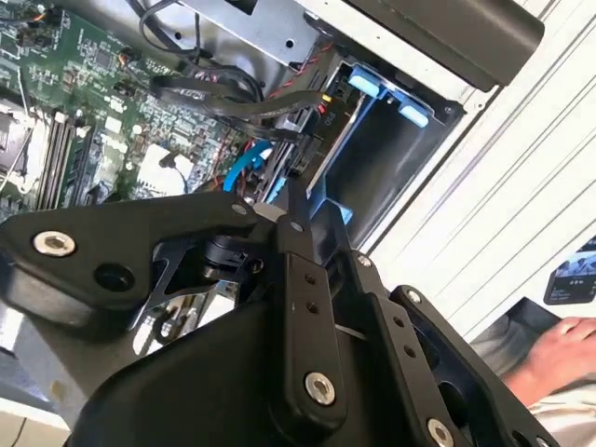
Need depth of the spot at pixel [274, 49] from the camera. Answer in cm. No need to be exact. 24 centimeters
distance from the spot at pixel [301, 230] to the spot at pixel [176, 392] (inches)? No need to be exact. 3 inches
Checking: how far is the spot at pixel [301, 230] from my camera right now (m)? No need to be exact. 0.12 meters
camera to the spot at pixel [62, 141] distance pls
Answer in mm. 344 millimeters
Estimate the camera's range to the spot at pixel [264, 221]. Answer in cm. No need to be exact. 12 centimeters
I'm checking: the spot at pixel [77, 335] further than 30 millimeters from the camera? yes
